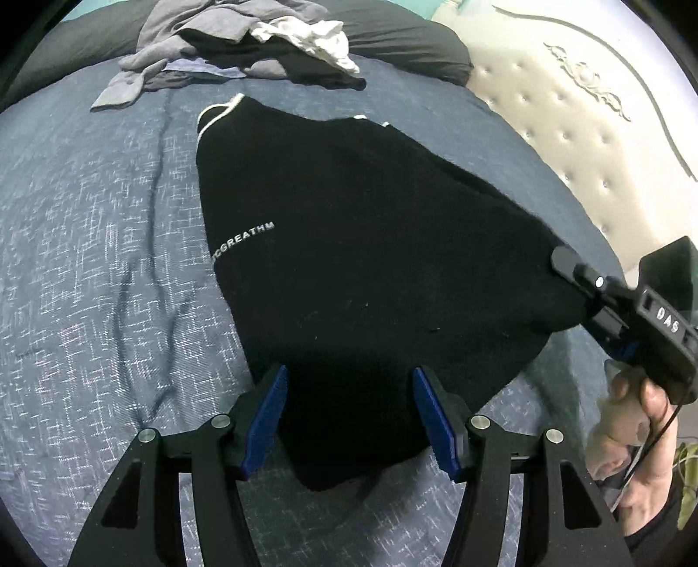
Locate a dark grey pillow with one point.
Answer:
[405, 39]

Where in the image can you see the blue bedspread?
(87, 271)

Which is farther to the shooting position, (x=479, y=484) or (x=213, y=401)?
(x=213, y=401)

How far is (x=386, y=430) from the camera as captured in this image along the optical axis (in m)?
0.128

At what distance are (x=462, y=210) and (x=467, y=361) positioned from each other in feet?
0.373

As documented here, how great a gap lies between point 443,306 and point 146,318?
0.180 metres

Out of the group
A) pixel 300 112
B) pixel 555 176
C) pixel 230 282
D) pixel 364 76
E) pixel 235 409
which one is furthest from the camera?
pixel 555 176

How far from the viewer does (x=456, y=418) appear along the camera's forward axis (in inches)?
2.90

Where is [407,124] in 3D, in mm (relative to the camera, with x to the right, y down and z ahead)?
(94, -294, 381)

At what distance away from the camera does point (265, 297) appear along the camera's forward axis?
139 millimetres

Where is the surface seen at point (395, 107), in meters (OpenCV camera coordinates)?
(0.083, -0.358, 0.410)

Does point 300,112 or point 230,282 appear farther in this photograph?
point 300,112

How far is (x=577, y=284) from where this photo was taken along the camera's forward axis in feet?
0.471

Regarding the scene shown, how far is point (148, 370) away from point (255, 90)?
37.5 cm

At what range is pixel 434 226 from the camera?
0.182 m

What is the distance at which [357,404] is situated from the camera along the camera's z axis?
0.128m

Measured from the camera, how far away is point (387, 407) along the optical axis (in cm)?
13.0

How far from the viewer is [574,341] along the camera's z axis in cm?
27.3

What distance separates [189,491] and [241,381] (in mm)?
73
